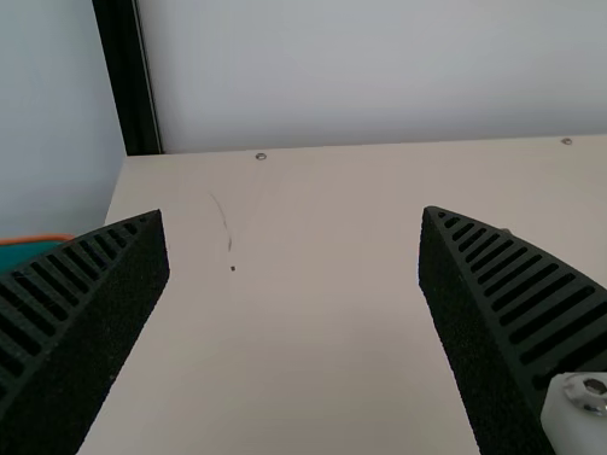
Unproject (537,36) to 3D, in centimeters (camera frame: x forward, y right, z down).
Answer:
(62.2, 32.1, -26.2)

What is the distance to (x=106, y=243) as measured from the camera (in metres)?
0.118

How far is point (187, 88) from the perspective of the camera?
59.8cm

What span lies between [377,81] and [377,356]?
399mm

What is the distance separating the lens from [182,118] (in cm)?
62.1

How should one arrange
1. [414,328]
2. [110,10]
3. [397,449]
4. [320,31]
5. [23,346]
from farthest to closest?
[320,31]
[110,10]
[414,328]
[397,449]
[23,346]

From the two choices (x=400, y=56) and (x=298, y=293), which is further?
(x=400, y=56)

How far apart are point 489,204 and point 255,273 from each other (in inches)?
11.26

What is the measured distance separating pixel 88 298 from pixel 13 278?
0.016 metres

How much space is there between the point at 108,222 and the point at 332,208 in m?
0.236

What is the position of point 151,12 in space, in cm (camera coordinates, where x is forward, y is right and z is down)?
(53.8, -17.4, -24.7)

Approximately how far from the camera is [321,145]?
674 mm

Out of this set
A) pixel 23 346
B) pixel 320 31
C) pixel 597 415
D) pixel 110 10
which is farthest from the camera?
pixel 320 31

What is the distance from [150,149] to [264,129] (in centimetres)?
15.3

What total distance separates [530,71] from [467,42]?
11.4cm

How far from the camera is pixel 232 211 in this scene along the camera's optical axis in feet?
1.673

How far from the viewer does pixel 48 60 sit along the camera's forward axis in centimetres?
55.7

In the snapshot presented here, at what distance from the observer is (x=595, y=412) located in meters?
0.064

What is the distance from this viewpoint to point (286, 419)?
32.6cm

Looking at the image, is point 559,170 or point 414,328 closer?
point 414,328

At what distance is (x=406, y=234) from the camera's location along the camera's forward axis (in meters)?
0.488

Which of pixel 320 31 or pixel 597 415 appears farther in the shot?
pixel 320 31

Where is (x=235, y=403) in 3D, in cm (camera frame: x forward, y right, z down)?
(33.4, -4.7, 12.3)
